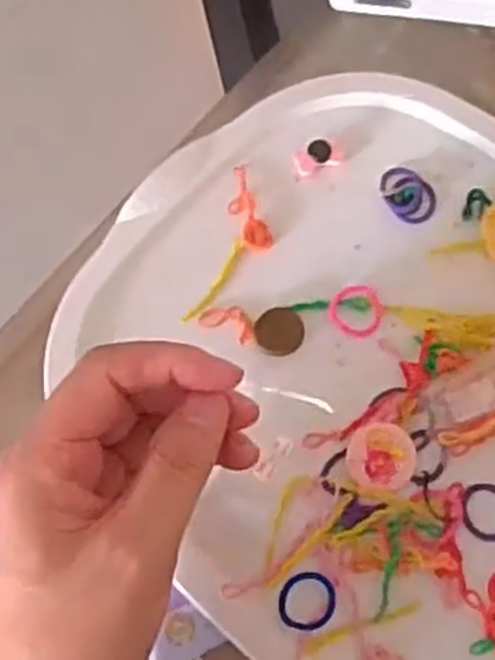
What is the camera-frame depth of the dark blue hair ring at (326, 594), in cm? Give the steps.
Edge pixels: (307, 571), (307, 631)
True size across the line of sight ≈ 2.3 cm
Apparent size = 631 − 571 = 60 px
Focal length ≈ 900 px
Depth = focal length × true size ÷ apparent size = 900 × 2.3 ÷ 60 = 34.5 cm
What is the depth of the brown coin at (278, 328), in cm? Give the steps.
Edge pixels: (252, 331), (305, 331)
True size across the line of sight ≈ 2.2 cm
Apparent size = 305 − 252 = 53 px
Depth = focal length × true size ÷ apparent size = 900 × 2.2 ÷ 53 = 37.4 cm
